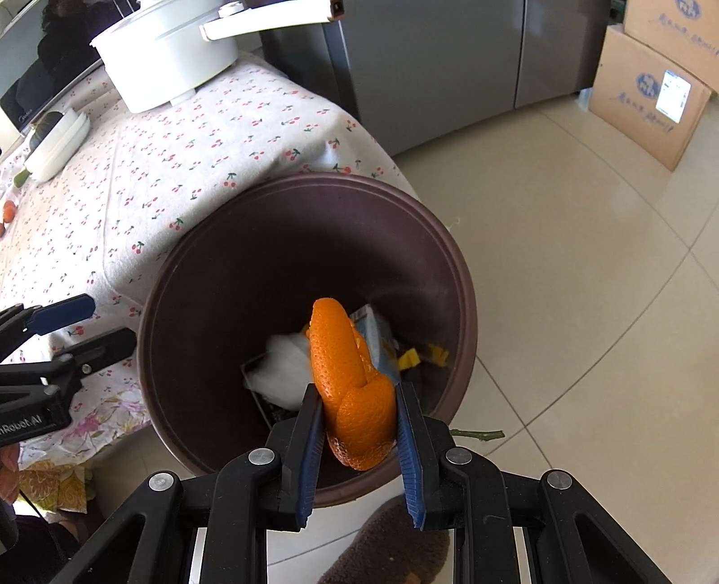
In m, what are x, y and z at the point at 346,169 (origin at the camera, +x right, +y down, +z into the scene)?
(-0.012, -0.125, 0.289)

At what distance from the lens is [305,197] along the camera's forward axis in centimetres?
28.3

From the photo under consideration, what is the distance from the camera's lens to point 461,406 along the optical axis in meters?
0.43

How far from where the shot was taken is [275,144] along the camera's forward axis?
0.26m

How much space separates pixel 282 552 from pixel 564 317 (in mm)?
575

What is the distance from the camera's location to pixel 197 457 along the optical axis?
0.605 feet

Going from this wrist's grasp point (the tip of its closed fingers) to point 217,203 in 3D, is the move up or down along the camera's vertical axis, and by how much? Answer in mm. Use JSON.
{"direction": "up", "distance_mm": 120}

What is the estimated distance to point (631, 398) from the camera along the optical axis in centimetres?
37.9

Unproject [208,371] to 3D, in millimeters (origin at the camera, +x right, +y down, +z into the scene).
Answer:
(-151, 68, 297)

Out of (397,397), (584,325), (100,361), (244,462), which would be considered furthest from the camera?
(584,325)

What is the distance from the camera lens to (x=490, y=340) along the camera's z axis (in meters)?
0.46

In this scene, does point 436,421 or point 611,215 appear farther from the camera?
point 611,215

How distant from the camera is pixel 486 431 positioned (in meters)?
0.41

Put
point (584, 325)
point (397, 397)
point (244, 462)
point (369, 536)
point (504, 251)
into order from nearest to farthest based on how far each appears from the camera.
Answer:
point (244, 462) → point (397, 397) → point (369, 536) → point (584, 325) → point (504, 251)

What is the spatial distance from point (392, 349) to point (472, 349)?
0.21 meters

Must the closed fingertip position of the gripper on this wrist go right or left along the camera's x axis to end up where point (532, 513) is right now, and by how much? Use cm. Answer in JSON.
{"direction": "right", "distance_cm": 4.1}

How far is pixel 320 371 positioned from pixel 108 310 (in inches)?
10.05

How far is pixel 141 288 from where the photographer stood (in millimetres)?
252

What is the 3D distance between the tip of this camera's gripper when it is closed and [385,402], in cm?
2.5

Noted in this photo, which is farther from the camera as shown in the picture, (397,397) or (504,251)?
(504,251)

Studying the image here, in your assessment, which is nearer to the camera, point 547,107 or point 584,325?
point 584,325

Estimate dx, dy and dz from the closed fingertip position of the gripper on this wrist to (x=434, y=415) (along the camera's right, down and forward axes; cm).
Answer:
(4.1, 2.8, 4.6)

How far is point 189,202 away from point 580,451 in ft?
1.88

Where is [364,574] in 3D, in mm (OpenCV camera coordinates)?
(6, 344, 308)

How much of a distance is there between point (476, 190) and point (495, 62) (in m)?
0.30

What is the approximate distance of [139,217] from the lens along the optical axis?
0.24 m

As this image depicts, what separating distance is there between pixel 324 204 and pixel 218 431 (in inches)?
8.83
